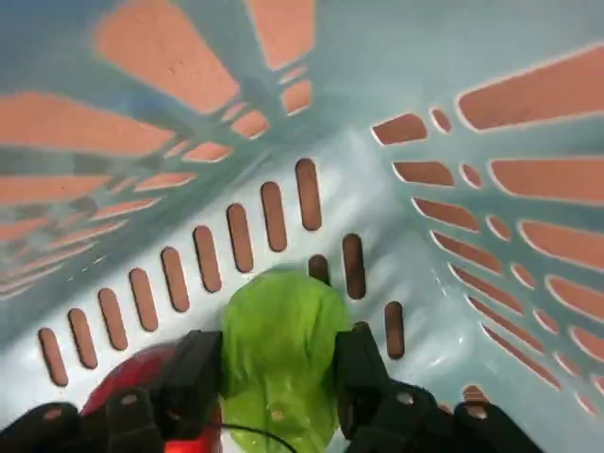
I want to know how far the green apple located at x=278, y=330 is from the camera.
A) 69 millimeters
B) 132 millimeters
B
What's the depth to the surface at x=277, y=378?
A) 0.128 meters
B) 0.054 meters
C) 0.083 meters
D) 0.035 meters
A
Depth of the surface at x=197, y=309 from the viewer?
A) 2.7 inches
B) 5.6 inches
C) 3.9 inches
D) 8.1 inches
D
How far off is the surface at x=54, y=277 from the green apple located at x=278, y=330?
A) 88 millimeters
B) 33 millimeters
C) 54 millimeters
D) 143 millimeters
D
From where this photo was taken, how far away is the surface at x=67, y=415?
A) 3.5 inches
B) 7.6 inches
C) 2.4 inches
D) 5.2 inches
A
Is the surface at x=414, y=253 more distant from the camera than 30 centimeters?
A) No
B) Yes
A
